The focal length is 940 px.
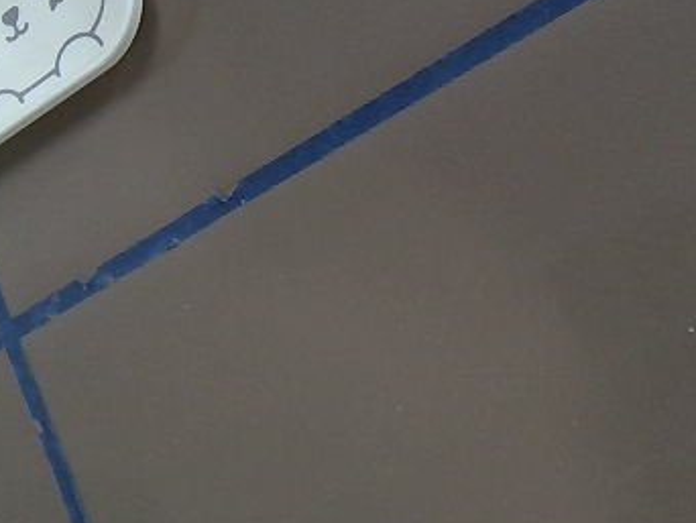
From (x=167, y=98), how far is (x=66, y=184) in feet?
0.212

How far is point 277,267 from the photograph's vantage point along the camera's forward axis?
15.20 inches

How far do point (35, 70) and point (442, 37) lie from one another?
7.61 inches

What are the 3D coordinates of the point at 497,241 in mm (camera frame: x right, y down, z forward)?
(55, -7, 344)

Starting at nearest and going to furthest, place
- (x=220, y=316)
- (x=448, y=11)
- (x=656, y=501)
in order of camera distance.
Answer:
(x=656, y=501) → (x=448, y=11) → (x=220, y=316)

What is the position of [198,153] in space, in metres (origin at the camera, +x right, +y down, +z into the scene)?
(-0.062, -0.045, 0.399)

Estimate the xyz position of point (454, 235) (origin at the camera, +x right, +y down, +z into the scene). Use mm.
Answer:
(40, -10, 352)

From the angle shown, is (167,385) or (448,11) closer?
(448,11)

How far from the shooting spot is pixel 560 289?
13.19 inches

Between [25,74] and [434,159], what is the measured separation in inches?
7.88

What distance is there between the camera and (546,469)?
34.2 centimetres

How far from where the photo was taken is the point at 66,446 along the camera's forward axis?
1.440 feet

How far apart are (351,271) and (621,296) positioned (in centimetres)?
10.6

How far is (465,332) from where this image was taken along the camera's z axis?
35.3 centimetres

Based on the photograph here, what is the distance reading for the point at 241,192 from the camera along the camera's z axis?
39.1 centimetres

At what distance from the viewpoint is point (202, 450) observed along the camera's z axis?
1.337 ft

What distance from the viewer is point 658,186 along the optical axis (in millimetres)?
317

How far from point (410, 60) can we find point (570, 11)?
0.064 m

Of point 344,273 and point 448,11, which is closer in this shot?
point 448,11

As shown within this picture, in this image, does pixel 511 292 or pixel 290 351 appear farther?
pixel 290 351

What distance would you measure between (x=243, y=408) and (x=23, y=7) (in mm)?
206

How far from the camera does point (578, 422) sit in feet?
1.101

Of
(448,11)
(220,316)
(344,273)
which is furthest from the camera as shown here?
(220,316)
